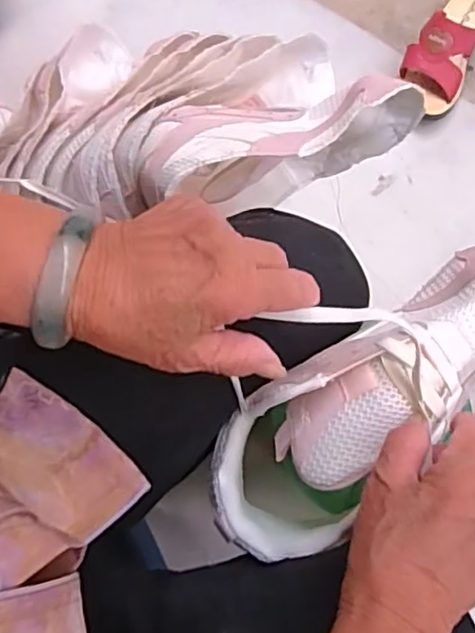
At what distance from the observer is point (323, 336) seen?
39.2 centimetres

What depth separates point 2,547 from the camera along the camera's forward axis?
22.7 cm

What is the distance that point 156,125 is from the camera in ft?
1.505

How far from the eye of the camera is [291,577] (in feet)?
1.201

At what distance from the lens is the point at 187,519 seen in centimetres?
66.0

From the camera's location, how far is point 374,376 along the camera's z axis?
1.166ft

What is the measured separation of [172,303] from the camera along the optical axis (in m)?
0.280

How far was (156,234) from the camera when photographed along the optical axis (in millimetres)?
292
